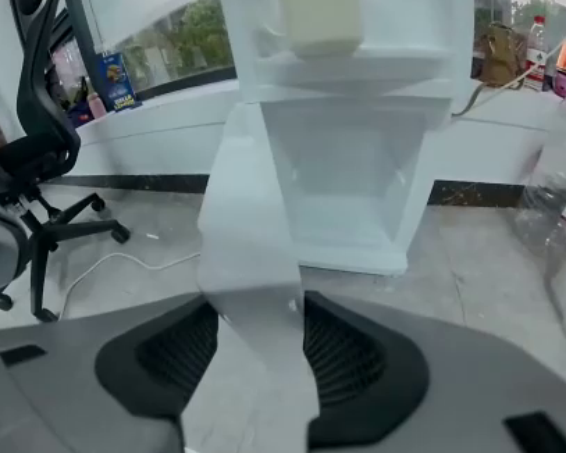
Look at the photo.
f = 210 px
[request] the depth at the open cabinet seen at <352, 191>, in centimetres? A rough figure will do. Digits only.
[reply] 52
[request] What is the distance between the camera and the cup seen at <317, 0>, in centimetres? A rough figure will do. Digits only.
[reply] 12
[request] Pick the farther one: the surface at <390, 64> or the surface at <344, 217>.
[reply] surface at <344, 217>
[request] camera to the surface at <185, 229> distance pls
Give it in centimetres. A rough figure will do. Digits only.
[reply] 68
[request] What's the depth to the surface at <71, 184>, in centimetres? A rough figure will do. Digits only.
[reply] 111
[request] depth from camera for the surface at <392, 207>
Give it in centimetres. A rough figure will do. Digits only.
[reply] 43
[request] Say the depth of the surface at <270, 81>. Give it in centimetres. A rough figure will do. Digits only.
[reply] 22
